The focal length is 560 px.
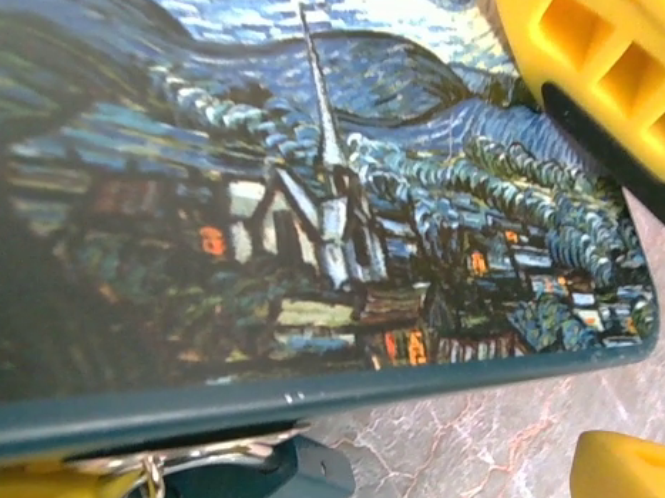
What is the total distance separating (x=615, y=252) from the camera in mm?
95

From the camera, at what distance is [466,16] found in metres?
0.09

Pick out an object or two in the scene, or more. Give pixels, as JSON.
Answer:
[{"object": "metal ring", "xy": [151, 470]}]

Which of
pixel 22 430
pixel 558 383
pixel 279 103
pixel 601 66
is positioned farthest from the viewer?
pixel 558 383

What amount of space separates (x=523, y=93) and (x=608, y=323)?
0.04 meters

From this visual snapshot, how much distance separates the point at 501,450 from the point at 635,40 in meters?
0.13

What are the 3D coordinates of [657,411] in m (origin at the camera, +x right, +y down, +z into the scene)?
(0.143, 0.072, 0.237)

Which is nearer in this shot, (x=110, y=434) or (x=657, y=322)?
(x=110, y=434)

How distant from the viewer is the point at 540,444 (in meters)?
0.18

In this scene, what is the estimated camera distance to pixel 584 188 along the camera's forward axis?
3.76 inches

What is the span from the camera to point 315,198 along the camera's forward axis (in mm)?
60

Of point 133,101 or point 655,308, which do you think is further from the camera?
point 655,308

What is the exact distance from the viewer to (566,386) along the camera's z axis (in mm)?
203

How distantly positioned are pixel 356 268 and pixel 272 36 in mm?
28

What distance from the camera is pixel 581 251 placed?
0.290 ft

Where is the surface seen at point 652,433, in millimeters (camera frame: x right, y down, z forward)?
(136, 79, 229)

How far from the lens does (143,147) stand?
0.172ft

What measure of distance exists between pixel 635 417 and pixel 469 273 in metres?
0.20
